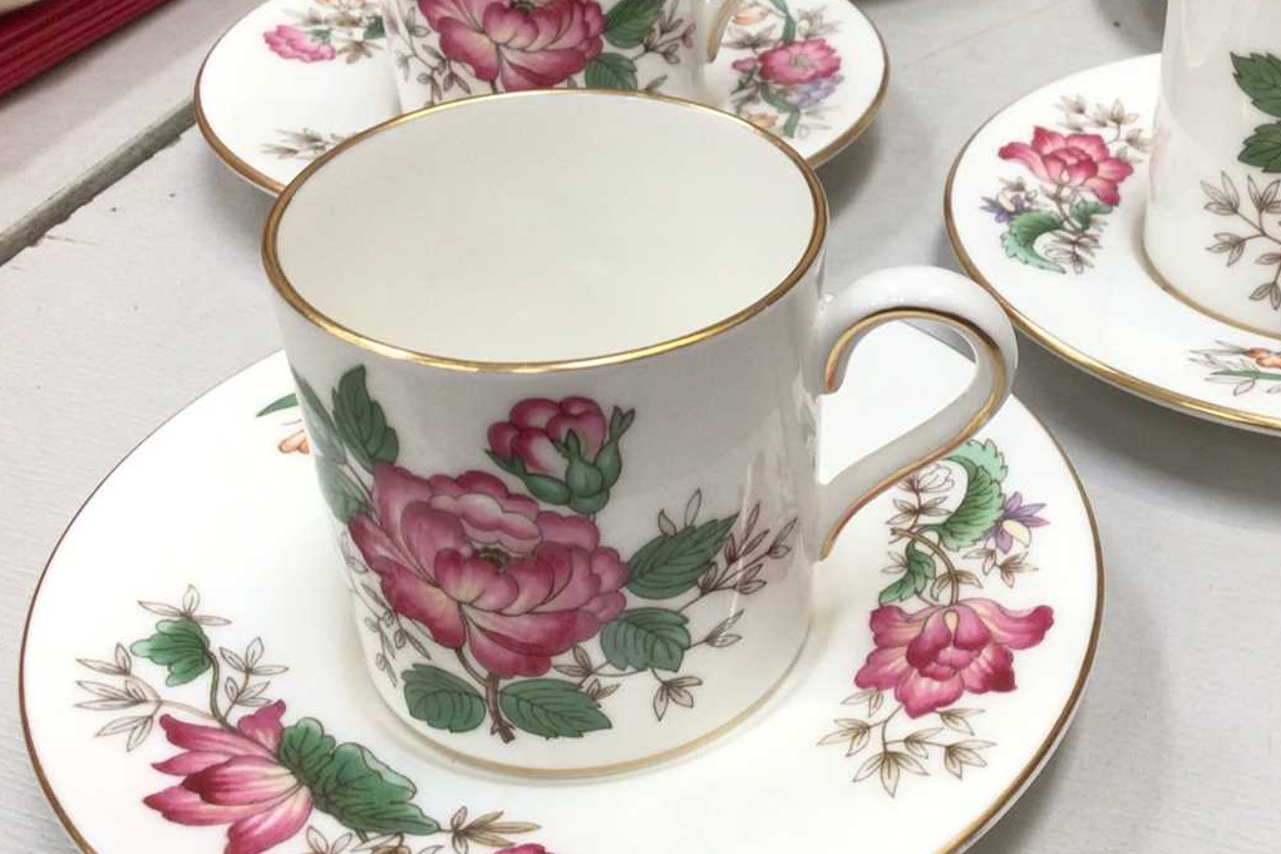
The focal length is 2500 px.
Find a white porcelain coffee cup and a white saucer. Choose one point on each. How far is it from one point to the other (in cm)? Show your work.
White porcelain coffee cup: pixel (585, 413), depth ≈ 24.2 cm
White saucer: pixel (585, 845), depth ≈ 25.4 cm
Offset in the image plane ≈ 4.4 cm
Depth offset = 25.4 - 24.2 = 1.2 cm
Total distance = sqrt(offset in the image plane^2 + depth offset^2) = sqrt(4.4^2 + 1.2^2) = 4.6 cm
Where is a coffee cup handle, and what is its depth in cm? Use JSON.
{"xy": [939, 424], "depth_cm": 27.6}
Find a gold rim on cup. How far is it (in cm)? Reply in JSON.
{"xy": [540, 366], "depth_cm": 23.8}
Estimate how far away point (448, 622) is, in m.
0.26
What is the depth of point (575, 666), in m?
0.26
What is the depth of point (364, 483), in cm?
25.3
